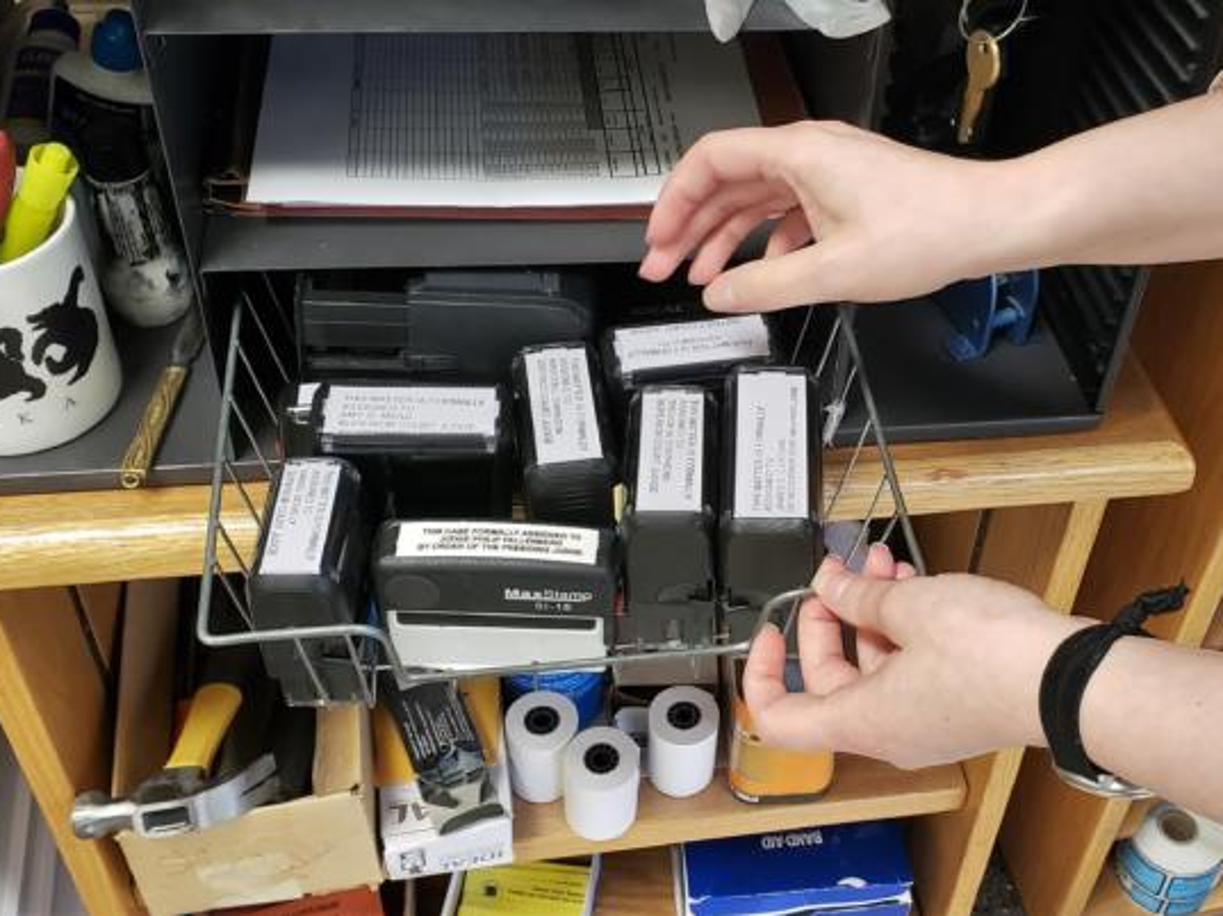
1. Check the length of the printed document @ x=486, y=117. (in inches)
approximately 9.5 inches
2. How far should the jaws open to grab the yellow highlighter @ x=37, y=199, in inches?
approximately 0.9 inches
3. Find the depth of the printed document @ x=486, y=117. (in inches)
approximately 39.3 inches
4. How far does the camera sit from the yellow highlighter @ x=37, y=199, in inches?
approximately 35.6 inches
